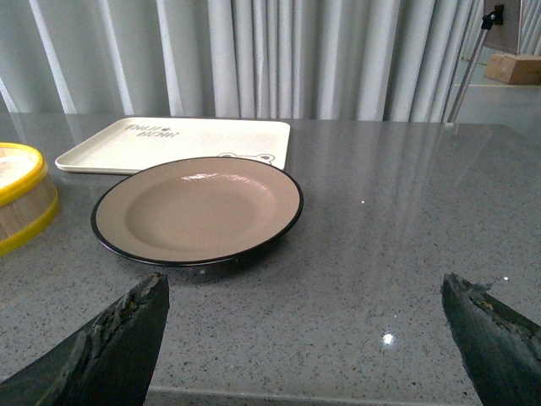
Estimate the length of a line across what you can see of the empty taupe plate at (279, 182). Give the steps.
Real size ~ 21.6 cm
Edge pixels: (91, 216), (302, 207)
Size in the image = sqrt((302 - 91)**2 + (216 - 207)**2) = 211 px
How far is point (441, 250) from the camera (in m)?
0.370
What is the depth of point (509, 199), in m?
0.469
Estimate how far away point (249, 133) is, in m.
0.706
